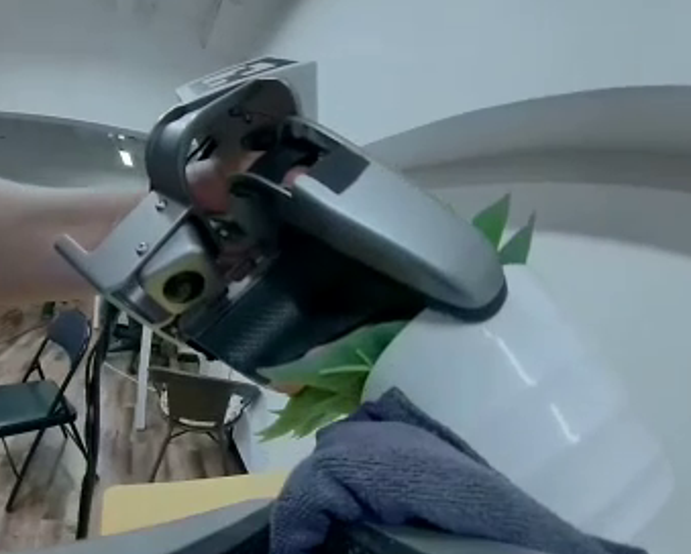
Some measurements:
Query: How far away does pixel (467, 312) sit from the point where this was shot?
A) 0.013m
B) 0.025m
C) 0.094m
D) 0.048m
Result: C) 0.094m
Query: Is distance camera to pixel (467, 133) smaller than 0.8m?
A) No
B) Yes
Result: B) Yes
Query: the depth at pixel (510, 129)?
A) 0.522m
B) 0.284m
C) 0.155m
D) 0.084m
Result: A) 0.522m
